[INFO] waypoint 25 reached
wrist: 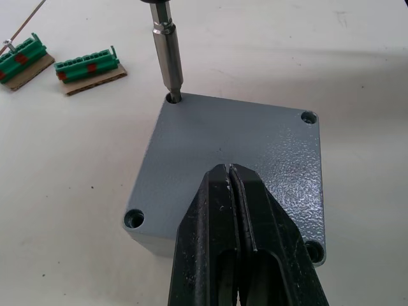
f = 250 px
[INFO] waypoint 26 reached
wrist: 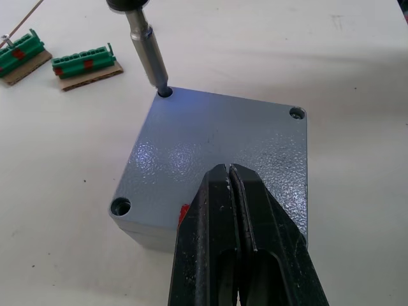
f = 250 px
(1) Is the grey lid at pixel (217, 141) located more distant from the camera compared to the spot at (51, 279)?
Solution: no
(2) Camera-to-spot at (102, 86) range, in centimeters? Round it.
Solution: approx. 21 centimeters
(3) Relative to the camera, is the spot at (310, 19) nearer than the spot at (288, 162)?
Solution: no
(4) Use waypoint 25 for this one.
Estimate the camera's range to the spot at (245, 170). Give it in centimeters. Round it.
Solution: approx. 9 centimeters
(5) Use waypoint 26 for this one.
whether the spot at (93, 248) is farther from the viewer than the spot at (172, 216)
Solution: yes
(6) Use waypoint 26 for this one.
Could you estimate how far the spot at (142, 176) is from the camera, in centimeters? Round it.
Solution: approx. 11 centimeters
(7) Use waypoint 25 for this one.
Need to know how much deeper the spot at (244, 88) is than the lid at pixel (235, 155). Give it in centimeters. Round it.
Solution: approx. 10 centimeters
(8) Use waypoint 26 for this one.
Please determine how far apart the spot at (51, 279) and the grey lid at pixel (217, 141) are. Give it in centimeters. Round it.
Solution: approx. 12 centimeters
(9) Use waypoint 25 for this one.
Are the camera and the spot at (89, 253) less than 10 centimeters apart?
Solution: no
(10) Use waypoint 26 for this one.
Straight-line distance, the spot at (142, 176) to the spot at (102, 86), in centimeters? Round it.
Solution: approx. 14 centimeters
